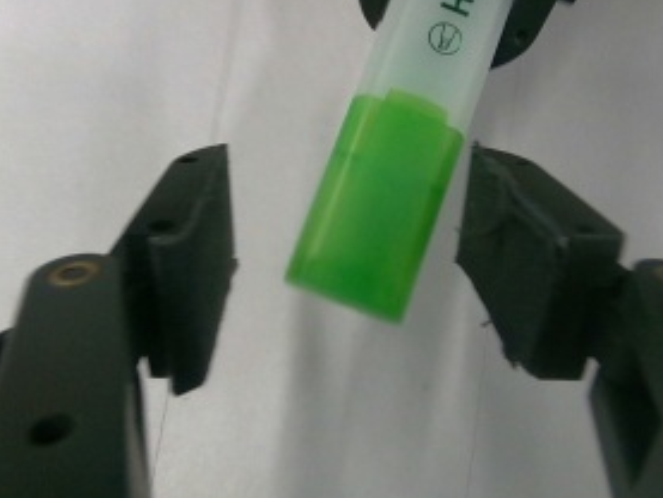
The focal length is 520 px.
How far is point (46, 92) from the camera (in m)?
0.172
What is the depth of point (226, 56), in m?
0.169
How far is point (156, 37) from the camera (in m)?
0.172
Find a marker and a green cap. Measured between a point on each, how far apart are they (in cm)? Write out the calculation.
Marker: at (372, 219), depth: about 9.9 cm
Green cap: at (360, 247), depth: about 9.9 cm
Difference across the image: about 0.6 cm
Depth difference = 9.9 - 9.9 = 0.0 cm
Distance = sqrt(difference across the image^2 + depth difference^2) = sqrt(0.6^2 + 0.0^2) = 0.6 cm
